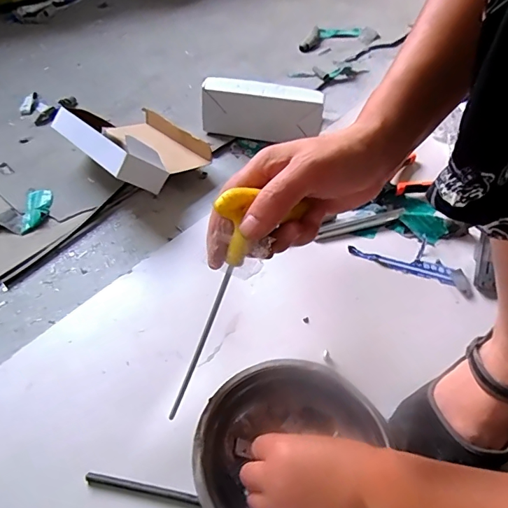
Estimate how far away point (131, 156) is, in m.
0.700
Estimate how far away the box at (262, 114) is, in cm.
79.9
